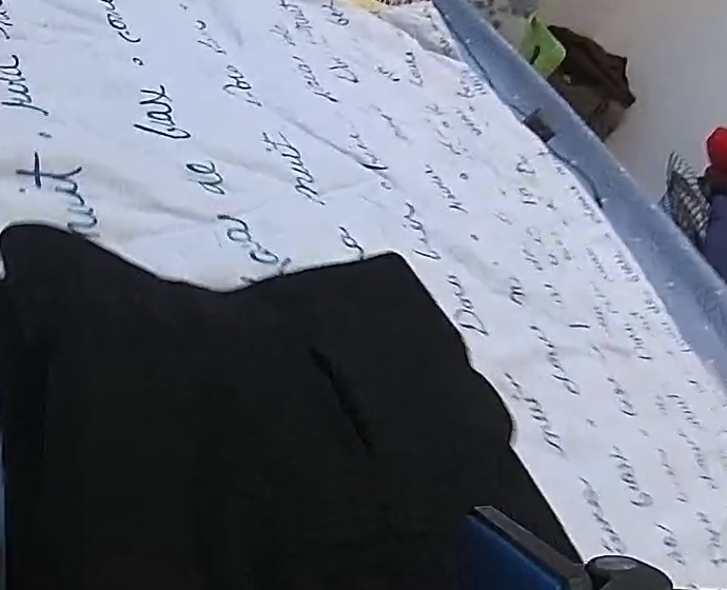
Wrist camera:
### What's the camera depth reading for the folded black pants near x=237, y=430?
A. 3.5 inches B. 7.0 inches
B.

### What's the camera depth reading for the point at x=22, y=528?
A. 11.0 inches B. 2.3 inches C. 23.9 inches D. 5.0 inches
D.

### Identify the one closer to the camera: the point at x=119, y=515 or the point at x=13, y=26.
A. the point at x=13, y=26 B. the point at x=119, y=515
B.

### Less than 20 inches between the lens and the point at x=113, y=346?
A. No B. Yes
B.

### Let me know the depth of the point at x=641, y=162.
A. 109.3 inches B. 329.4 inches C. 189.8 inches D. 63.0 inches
A.

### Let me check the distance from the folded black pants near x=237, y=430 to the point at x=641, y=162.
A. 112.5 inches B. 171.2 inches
A.

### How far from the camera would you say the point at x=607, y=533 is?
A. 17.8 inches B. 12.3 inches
B.

